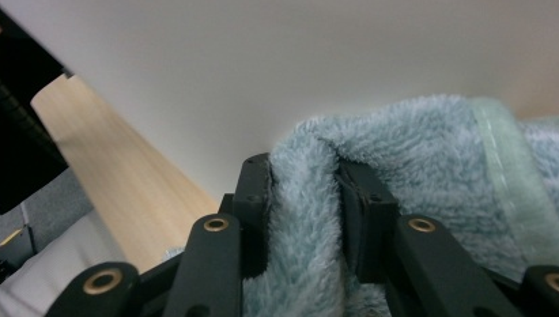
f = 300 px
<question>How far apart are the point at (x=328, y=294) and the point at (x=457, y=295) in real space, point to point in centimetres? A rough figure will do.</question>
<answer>About 3 centimetres.</answer>
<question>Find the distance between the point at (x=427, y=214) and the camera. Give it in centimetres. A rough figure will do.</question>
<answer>About 9 centimetres.</answer>
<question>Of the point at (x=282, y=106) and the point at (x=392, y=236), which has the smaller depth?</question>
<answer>The point at (x=392, y=236).</answer>
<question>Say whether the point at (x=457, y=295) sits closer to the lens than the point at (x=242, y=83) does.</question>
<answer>Yes.</answer>
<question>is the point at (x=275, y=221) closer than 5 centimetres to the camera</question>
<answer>No.</answer>
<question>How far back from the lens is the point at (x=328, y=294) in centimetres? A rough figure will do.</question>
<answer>About 7 centimetres.</answer>
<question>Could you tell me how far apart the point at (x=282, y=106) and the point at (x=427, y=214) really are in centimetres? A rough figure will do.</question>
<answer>About 6 centimetres.</answer>
